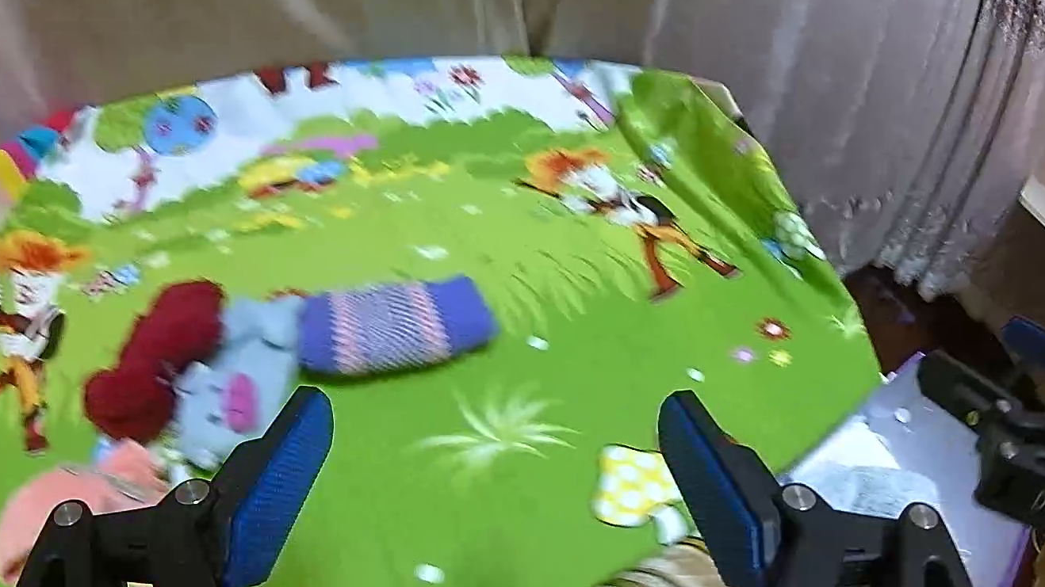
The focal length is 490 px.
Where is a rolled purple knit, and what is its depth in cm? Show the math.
Position in the image: (396, 327)
Edges: (298, 340), (491, 315)
Span in the image = √((491 − 298)² + (340 − 315)²) = 195 px
Physical span ≈ 12.7 cm
Distance = focal length × physical span ÷ span in the image = 490 × 12.7 ÷ 195 = 31.9 cm
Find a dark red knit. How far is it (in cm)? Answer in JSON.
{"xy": [158, 347], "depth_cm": 24.1}
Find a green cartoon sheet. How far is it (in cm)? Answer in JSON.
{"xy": [423, 474], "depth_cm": 25.9}
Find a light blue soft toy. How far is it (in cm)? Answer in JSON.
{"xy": [233, 386], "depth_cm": 24.7}
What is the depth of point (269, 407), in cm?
25.2
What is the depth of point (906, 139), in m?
0.827
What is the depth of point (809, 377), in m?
0.328
